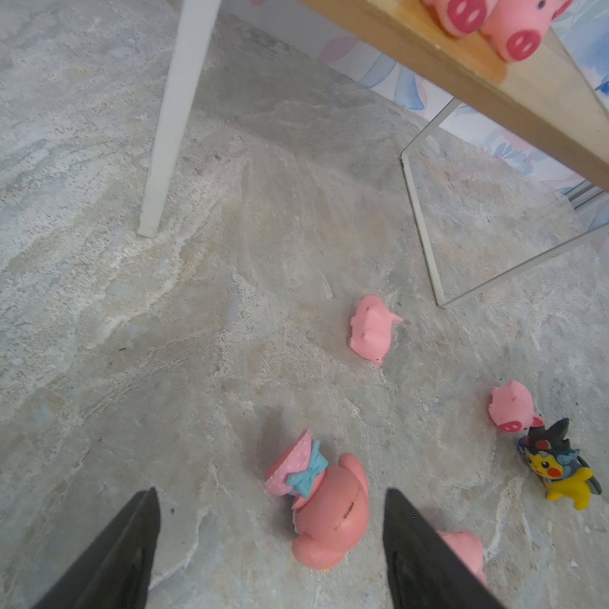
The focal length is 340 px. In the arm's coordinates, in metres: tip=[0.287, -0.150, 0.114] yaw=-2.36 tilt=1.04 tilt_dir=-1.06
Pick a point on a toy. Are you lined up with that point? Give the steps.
Toy: pixel (329, 489)
Going straight down, the gripper lands at: (185, 508)
Offset right in the picture ~ 0.067 m
Offset up in the picture ~ 0.008 m
Picture right, in the arm's axes = (cos(yaw), sin(yaw)) = (cos(-2.36), sin(-2.36)) = (-0.710, -0.704)
Picture up, in the arm's axes = (-sin(yaw), cos(yaw)) = (0.704, -0.710)
Move = offset right * picture right + offset up * picture up = 0.067 * (-0.710, -0.704) + 0.008 * (0.704, -0.710) = (-0.042, -0.053) m
New position = tip + move = (0.287, -0.150) + (-0.042, -0.053) = (0.245, -0.203) m
Length of the move = sqrt((-0.042)**2 + (-0.053)**2) = 0.068 m
Lined up (within 0.02 m)? 0.068 >= 0.02, so no
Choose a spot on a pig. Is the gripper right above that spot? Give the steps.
Pig: pixel (515, 417)
Going straight down, the gripper lands at: (185, 508)
Offset right in the picture ~ 0.259 m
Offset up in the picture ~ 0.063 m
Picture right, in the arm's axes = (cos(yaw), sin(yaw)) = (cos(-2.36), sin(-2.36)) = (-0.710, -0.704)
Picture up, in the arm's axes = (-sin(yaw), cos(yaw)) = (0.704, -0.710)
Move = offset right * picture right + offset up * picture up = 0.259 * (-0.710, -0.704) + 0.063 * (0.704, -0.710) = (-0.140, -0.227) m
New position = tip + move = (0.287, -0.150) + (-0.140, -0.227) = (0.147, -0.377) m
Length of the move = sqrt((-0.140)**2 + (-0.227)**2) = 0.267 m
Lined up (within 0.02 m)? 0.267 >= 0.02, so no
